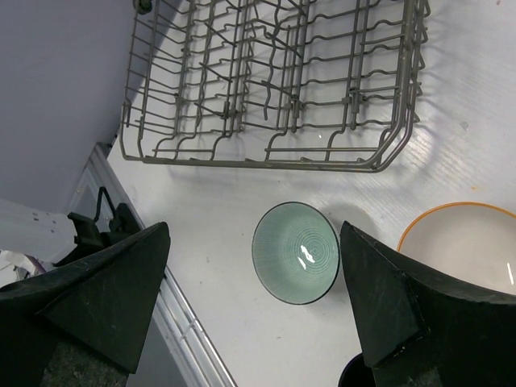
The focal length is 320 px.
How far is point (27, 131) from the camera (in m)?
0.652
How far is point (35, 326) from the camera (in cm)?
6.4
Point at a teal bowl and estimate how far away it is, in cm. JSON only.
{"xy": [296, 252], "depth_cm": 39.8}
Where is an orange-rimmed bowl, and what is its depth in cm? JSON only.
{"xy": [463, 242], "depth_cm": 30.5}
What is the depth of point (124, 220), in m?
0.641
